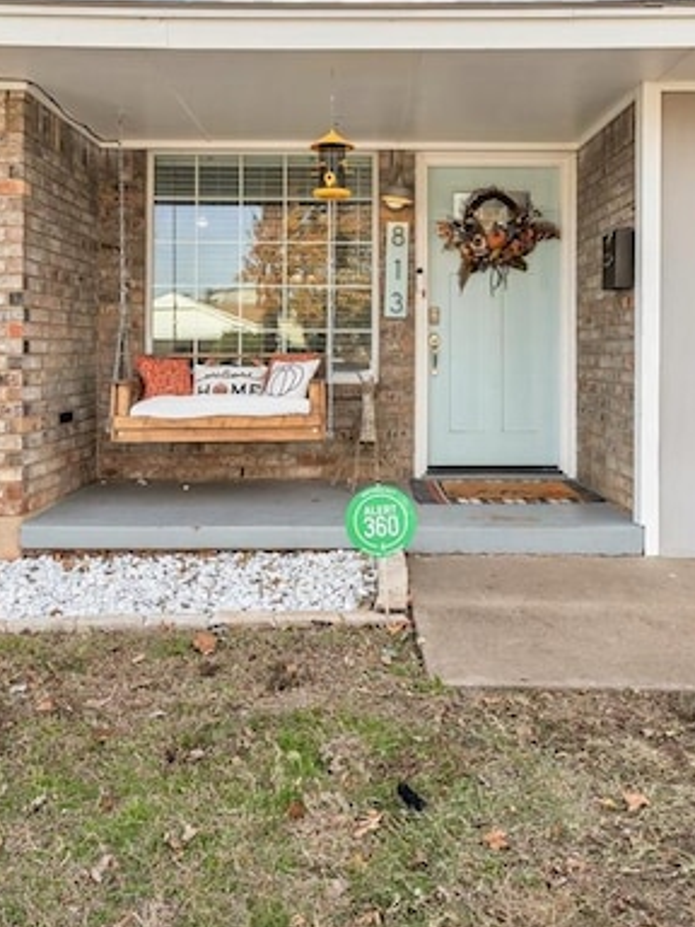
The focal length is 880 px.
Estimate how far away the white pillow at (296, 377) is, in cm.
538.7
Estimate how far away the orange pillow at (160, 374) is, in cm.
533.2
